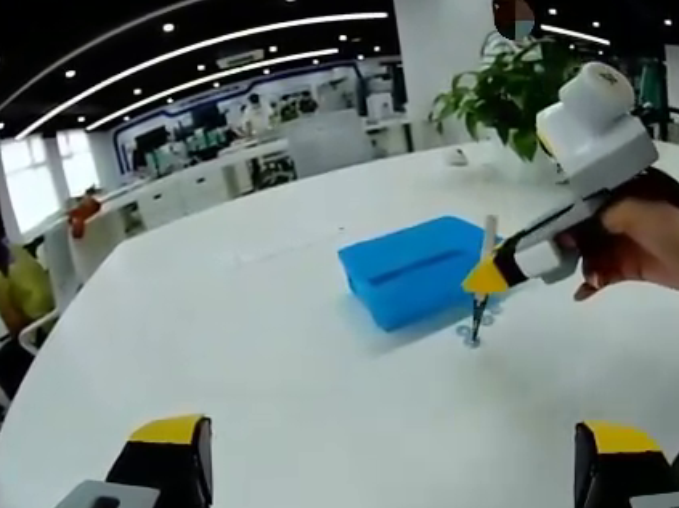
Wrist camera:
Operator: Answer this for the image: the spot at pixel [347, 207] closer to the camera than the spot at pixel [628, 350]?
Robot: no
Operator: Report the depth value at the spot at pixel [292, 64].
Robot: 450.3 cm
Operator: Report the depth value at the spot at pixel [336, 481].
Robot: 19.6 cm
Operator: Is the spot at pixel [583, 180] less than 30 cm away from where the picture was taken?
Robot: yes
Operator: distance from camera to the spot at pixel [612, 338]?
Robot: 23.0 cm
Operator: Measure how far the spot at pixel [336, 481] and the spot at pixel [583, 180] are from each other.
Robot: 25.6 cm
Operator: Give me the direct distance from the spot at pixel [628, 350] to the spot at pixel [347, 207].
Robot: 60.9 cm
